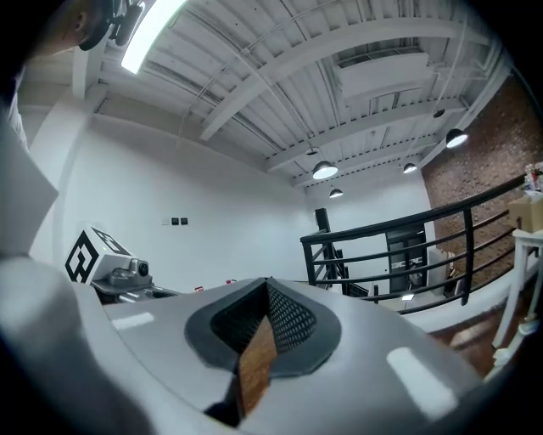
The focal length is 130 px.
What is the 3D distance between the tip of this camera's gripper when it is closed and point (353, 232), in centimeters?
99.9

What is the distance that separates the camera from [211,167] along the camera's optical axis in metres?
1.96

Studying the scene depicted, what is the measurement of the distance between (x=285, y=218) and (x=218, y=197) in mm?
2183

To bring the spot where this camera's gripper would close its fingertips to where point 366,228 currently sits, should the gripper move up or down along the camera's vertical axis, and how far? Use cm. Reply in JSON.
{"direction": "down", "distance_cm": 5.6}

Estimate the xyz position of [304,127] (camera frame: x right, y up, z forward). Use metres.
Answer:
(0.730, 1.775, 2.256)

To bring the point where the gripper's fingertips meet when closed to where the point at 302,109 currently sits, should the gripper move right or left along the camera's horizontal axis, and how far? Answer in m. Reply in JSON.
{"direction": "right", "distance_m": 0.599}

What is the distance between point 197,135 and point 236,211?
145.0 centimetres

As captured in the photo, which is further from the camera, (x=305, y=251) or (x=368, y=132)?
(x=368, y=132)

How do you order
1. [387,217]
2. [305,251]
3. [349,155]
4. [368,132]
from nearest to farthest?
[305,251], [368,132], [349,155], [387,217]

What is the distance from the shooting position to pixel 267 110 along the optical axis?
5.824ft

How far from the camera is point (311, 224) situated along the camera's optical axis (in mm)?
5702

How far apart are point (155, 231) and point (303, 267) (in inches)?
163.51

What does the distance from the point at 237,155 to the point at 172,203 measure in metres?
1.64

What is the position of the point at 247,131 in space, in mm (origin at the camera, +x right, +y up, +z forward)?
(-401, 1591, 2185)

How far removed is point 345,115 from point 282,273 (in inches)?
148.65

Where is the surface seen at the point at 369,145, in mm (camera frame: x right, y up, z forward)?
(3026, 2049, 2958)

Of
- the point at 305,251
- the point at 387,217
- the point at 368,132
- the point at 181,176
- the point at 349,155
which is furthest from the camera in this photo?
the point at 387,217

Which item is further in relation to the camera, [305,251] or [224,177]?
[224,177]

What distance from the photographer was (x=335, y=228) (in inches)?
210.46

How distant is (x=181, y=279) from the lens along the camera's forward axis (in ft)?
4.19

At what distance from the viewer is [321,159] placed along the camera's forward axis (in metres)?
3.65

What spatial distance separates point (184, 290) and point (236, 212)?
144.4 centimetres

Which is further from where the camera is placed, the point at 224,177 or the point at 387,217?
the point at 387,217

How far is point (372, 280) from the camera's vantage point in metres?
0.75

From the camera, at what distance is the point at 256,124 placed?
2071mm

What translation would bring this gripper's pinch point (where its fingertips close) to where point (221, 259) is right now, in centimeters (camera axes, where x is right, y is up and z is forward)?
(-70.6, -63.1, 170.0)

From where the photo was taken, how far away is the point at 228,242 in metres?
1.99
